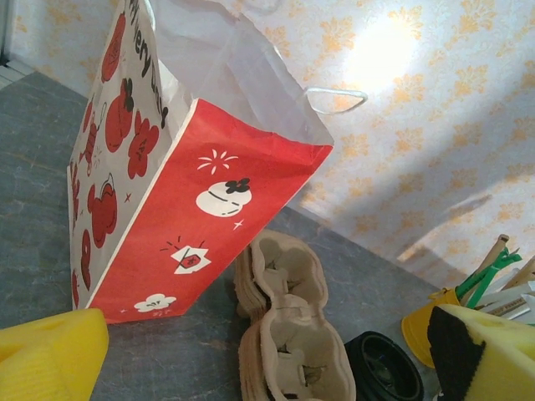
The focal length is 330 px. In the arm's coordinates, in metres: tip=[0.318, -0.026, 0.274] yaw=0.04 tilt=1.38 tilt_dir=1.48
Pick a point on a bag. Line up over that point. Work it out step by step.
Bag: at (201, 137)
Where the gripper would land: below the image
Gap right in the image ≈ -0.031 m
Gap up in the image ≈ 0.104 m
Image right, in the arm's axes = (cos(yaw), sin(yaw)) = (cos(0.04), sin(0.04)) = (0.999, 0.040)
Image up, in the arm's axes = (-sin(yaw), cos(yaw)) = (-0.040, 0.999)
Move = gap right × image right + gap up × image up = -0.031 × (0.999, 0.040) + 0.104 × (-0.040, 0.999) = (-0.035, 0.103) m
New position = tip + move = (0.318, -0.026) + (-0.035, 0.103) = (0.283, 0.077) m
Distance to move = √((-0.035)² + 0.103²) = 0.109 m
Already lined up (within 0.02 m)? 0.109 ≥ 0.02, so no
